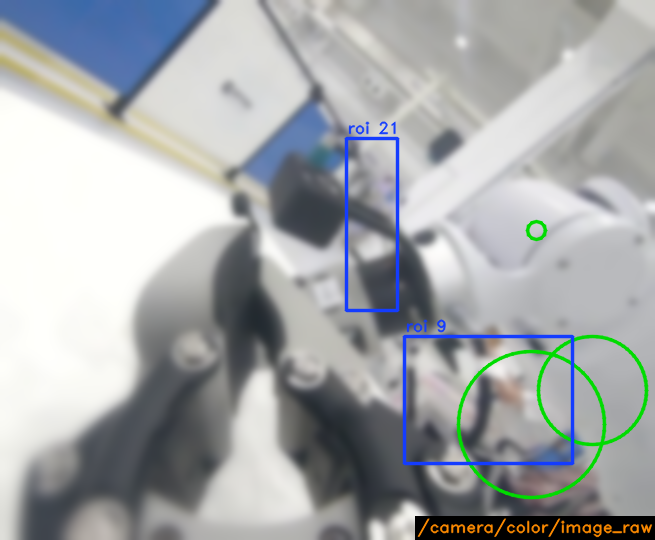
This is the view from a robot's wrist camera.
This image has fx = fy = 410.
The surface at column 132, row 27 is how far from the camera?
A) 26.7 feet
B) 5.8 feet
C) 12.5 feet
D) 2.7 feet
B
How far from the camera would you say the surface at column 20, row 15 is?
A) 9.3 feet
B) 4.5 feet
B
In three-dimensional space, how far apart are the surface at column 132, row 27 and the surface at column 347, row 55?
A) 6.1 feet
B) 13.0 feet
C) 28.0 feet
B
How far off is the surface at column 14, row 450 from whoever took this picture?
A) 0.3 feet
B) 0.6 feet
B
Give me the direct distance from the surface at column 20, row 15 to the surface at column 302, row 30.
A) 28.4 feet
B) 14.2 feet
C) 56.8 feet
B
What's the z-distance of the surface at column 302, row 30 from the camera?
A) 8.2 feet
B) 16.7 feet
B
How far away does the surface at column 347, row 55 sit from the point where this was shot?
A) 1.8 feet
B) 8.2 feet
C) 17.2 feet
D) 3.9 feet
C
